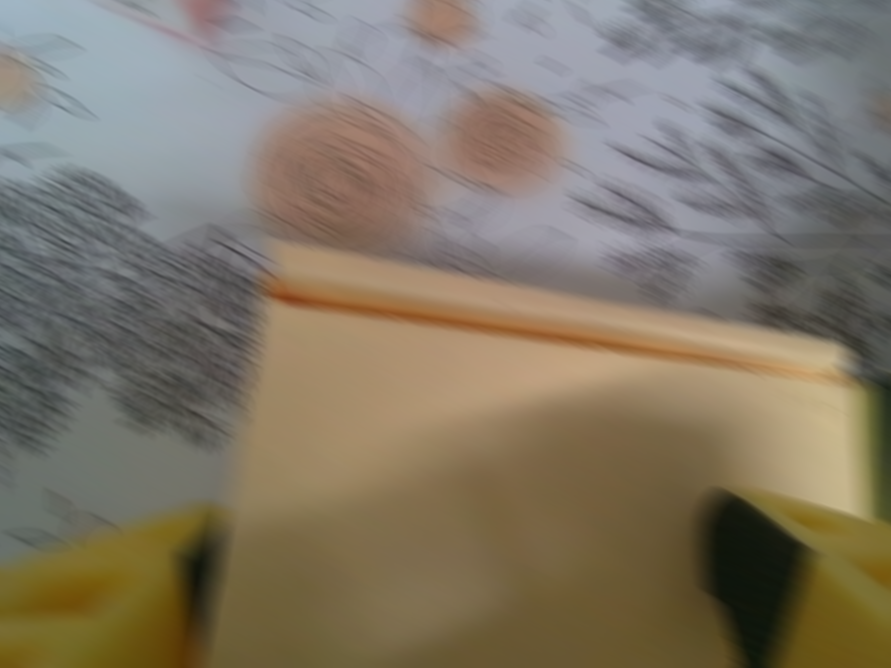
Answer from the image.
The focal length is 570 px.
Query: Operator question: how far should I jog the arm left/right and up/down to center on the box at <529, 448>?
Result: 0.2 inches right; 0.7 inches up
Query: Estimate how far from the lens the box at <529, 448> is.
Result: 3.3 inches
